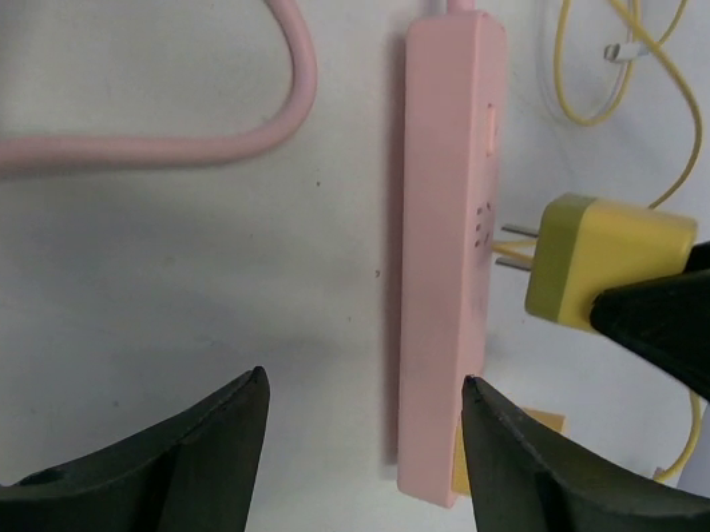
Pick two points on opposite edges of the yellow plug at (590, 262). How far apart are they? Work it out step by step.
Actual size ≈ 3.7 cm
Edge pixels: (535, 250), (655, 278)
Size in the image = √((655 - 535)² + (278 - 250)²) = 123 px
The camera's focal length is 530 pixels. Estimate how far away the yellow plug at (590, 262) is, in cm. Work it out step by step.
Distance = focal length × actual size / size in the image = 530 × 3.7 / 123 = 15.9 cm
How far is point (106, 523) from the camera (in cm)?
6.5
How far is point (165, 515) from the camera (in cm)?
8.2
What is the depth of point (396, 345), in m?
0.24
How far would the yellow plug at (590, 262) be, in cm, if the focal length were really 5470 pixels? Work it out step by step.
Distance = focal length × actual size / size in the image = 5470 × 3.7 / 123 = 164.5 cm
